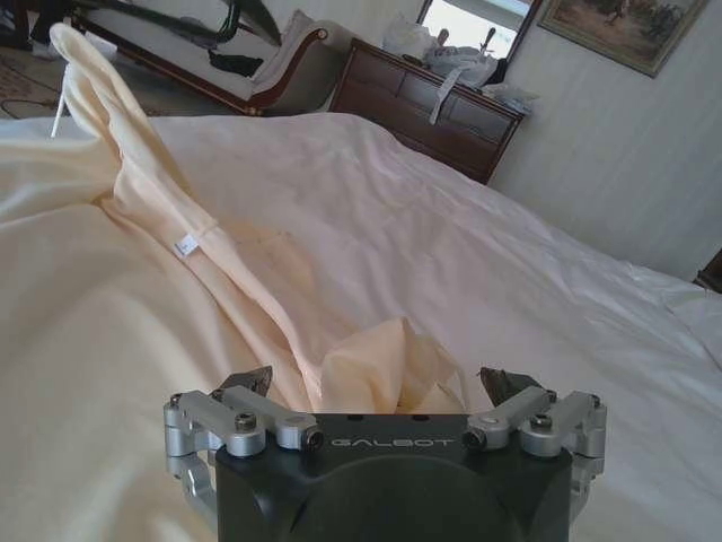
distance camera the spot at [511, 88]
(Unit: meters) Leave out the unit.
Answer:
2.671
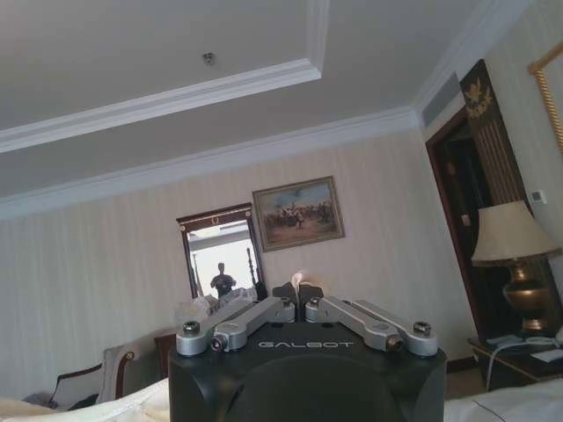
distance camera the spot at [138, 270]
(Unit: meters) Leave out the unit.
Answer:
3.412
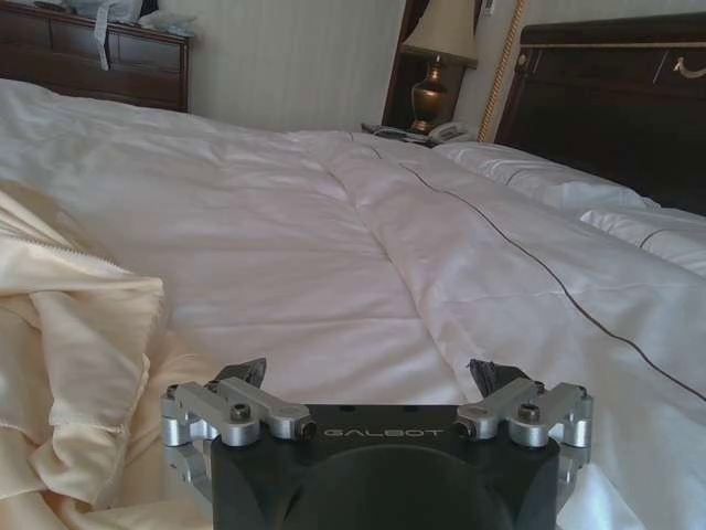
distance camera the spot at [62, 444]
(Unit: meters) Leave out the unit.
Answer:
0.241
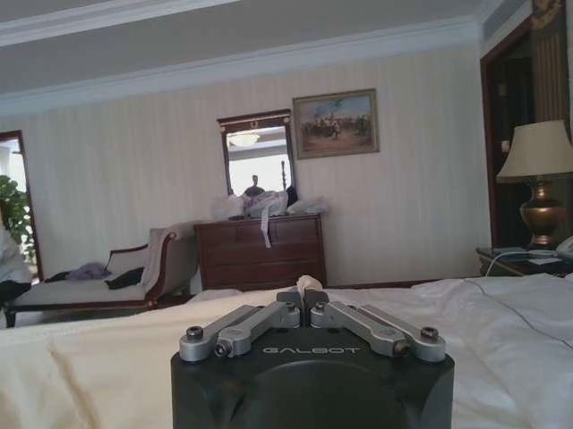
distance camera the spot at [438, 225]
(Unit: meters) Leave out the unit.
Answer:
3.390
